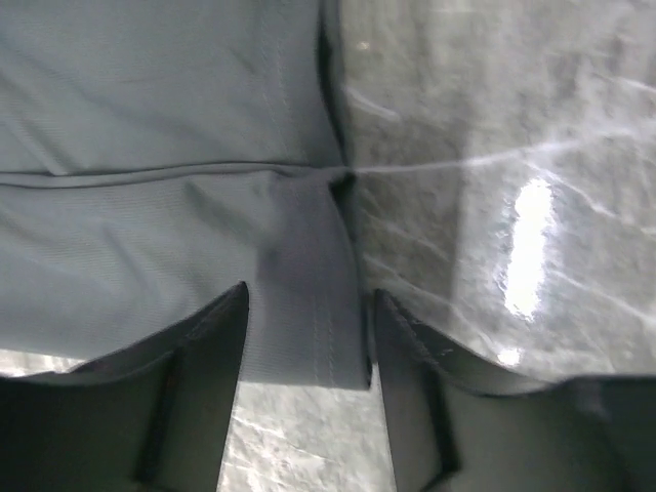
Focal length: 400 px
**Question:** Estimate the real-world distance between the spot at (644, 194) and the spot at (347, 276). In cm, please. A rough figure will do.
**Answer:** 10 cm

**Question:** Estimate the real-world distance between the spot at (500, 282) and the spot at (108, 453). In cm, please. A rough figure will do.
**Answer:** 12 cm

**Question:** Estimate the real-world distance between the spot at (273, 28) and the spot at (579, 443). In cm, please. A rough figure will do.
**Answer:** 14 cm

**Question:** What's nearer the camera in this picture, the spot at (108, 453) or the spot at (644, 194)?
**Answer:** The spot at (108, 453)

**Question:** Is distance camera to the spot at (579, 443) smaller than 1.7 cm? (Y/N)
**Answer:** N

